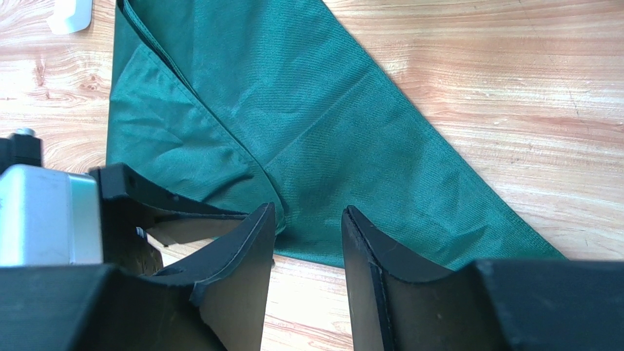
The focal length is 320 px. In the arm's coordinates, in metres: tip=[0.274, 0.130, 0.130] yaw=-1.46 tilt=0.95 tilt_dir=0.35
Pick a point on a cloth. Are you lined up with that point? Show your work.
Cloth: pixel (263, 116)
Spot straight below the gripper: (353, 198)
Offset right in the image ≈ -0.080 m
Offset up in the image ≈ 0.073 m
Image right, in the arm's axes = (cos(yaw), sin(yaw)) = (cos(-1.46), sin(-1.46)) = (0.111, -0.994)
Image up, in the arm's axes = (-sin(yaw), cos(yaw)) = (0.994, 0.111)
Move = offset right × image right + offset up × image up = -0.080 × (0.111, -0.994) + 0.073 × (0.994, 0.111) = (0.064, 0.088) m
New position = tip + move = (0.274, 0.130) + (0.064, 0.088) = (0.338, 0.218) m
Length of the move = √(0.064² + 0.088²) = 0.109 m
Lined up (within 0.02 m)? 0.109 ≥ 0.02, so no
